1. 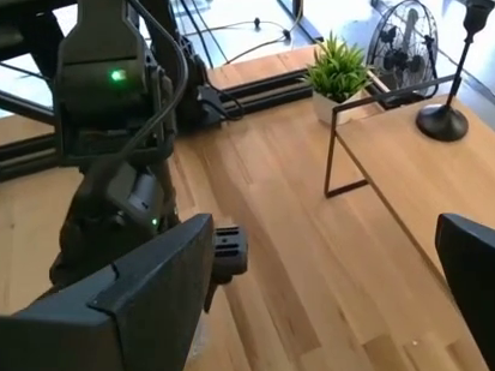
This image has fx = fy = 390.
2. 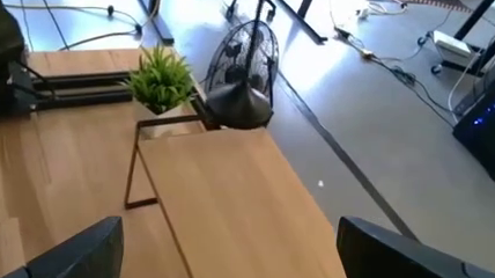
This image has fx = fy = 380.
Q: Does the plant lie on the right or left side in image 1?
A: right
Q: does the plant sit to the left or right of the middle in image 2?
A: left
